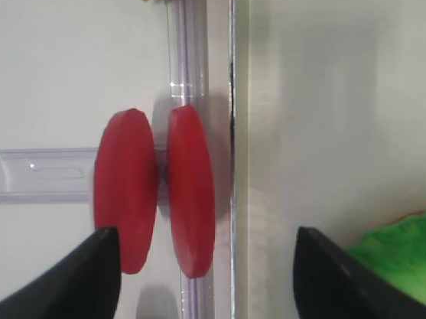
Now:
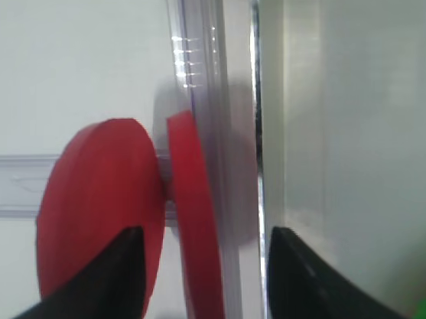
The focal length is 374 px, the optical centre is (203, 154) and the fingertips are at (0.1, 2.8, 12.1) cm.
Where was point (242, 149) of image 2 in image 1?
[218, 145]
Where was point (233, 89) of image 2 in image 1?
[212, 100]
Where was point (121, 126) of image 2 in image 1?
[138, 117]
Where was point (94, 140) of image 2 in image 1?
[125, 126]
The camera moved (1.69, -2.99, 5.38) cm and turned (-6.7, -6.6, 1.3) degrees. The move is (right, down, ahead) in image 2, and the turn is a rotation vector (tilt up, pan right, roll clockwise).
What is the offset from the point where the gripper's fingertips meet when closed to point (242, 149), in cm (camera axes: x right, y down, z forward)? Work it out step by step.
Same point in image 1: (218, 145)
Lens distortion: small
Without the rotation = (218, 145) rotated by (6.7, 6.6, -1.3) degrees = (261, 100)
Shift in y = 100 − 149 = -49 px
Pixels from centre = 100 − 154 = -54 px
Depth = (focal length × move down − pixels from centre × move ahead) / shift = (374 × (-2.99) − (-54) × 5.38) / (-49) = (-1118.26 − (-290.52)) / (-49) = -827.74 / (-49) = 16.9 cm
Right of the camera = (x − centre x) × depth / focal length = (242 − 203) × 16.9 / 374 = 1.8 cm
Down from the camera = (y − centre y) × depth / focal length = (149 − 154) × 16.9 / 374 = -0.2 cm
From the fingertips = (right, down, depth) − fingertips = (1.8, -0.2, 16.9) − (0.1, 2.8, 12.1) = (1.7, -3.0, 4.8) cm
Would the fingertips close on that exact spot? no
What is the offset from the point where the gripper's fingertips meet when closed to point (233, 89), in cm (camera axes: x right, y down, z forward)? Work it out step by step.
Same point in image 1: (212, 100)
Lens distortion: small
Without the rotation = (212, 100) rotated by (6.7, 6.6, -1.3) degrees = (254, 53)
Shift in y = 53 − 89 = -36 px
Pixels from centre = 53 − 154 = -101 px
Depth = (focal length × move down − pixels from centre × move ahead) / shift = (374 × (-2.99) − (-101) × 5.38) / (-36) = (-1118.26 − (-543.38)) / (-36) = -574.88 / (-36) = 16.0 cm
Right of the camera = (x − centre x) × depth / focal length = (233 − 203) × 16.0 / 374 = 1.3 cm
Down from the camera = (y − centre y) × depth / focal length = (89 − 154) × 16.0 / 374 = -2.8 cm
From the fingertips = (right, down, depth) − fingertips = (1.3, -2.8, 16.0) − (0.1, 2.8, 12.1) = (1.2, -5.6, 3.9) cm
Would the fingertips close on that exact spot? no
